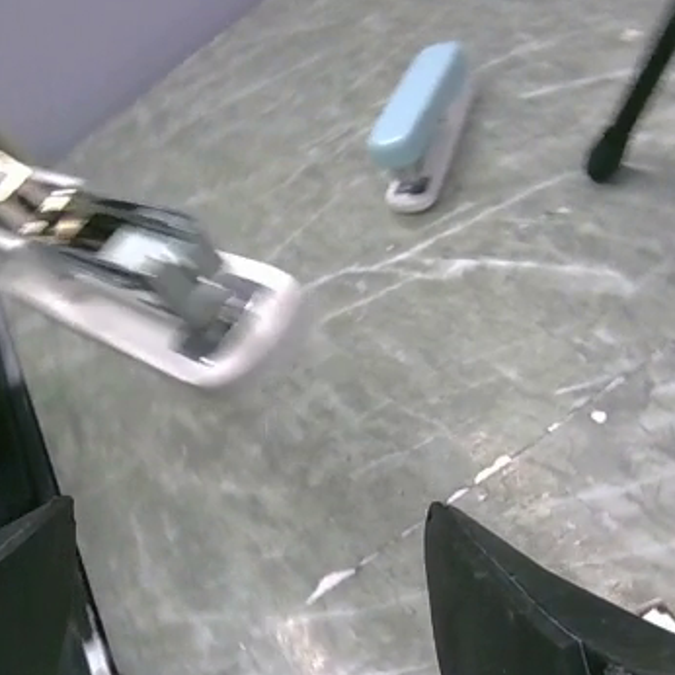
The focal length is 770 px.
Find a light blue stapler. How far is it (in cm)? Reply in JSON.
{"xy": [420, 123], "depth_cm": 41.5}
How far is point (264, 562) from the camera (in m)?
0.37
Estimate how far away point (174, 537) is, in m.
0.41
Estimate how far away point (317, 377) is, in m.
0.42
